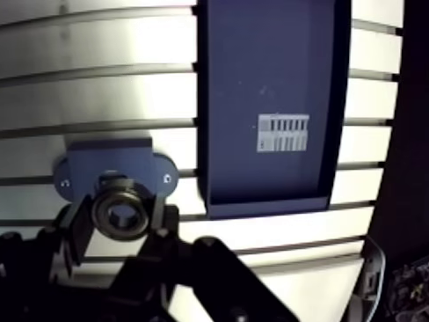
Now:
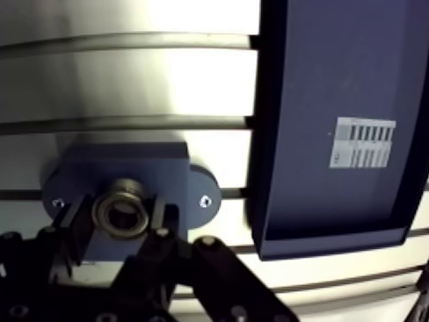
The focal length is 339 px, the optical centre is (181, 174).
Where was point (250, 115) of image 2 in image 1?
[195, 117]
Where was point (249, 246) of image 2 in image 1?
[204, 215]
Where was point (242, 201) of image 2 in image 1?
[195, 178]
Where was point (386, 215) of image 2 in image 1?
[313, 187]
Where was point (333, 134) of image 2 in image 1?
[257, 126]
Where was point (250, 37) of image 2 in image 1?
[192, 64]
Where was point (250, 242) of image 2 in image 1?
[204, 210]
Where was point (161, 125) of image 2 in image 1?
[135, 126]
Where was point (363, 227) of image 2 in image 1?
[294, 198]
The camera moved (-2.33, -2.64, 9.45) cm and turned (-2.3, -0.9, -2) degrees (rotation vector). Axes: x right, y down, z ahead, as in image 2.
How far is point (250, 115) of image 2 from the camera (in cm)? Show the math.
Match in image 1: (195, 117)
Lens distortion: small
With the camera's turn undone = (195, 117) rotated by (2.3, 0.9, 2) degrees = (203, 103)
Parallax in x = 203 − 250 = -47 px
Pixels from centre = 203 − 181 = 22 px
Depth = (focal length × move right − pixels from centre × move ahead) / parallax = (339 × (-2.33) − 22 × 9.45) / (-47) = (-789.87 − 207.9) / (-47) = -997.77 / (-47) = 21.2 cm
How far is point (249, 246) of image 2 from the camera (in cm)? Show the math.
Match in image 1: (204, 215)
Lens distortion: small
With the camera's turn undone = (204, 215) rotated by (2.3, 0.9, 2) degrees = (208, 202)
Parallax in y = 202 − 246 = -44 px
Pixels from centre = 202 − 174 = 28 px
Depth = (focal length × move down − pixels from centre × move ahead) / parallax = (339 × (-2.64) − 28 × 9.45) / (-44) = (-894.96 − 264.6) / (-44) = -1159.56 / (-44) = 26.4 cm
